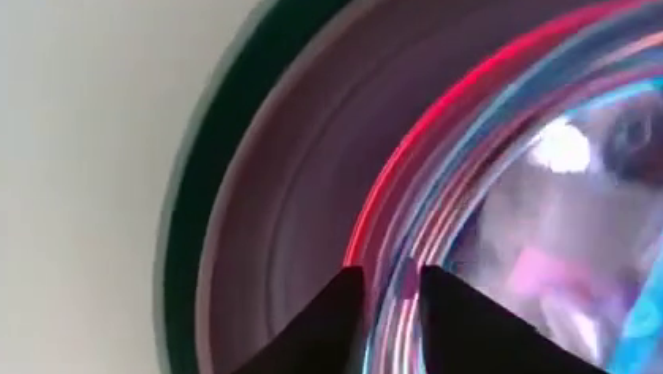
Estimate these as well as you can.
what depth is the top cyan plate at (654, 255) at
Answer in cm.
Around 14.2 cm
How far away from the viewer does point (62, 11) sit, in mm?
Around 127 mm
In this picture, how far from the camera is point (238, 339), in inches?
Around 5.9 in
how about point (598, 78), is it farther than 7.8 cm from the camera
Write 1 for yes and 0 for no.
1
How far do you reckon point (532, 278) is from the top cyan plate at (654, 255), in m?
Around 0.036 m
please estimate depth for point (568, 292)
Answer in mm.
Around 143 mm
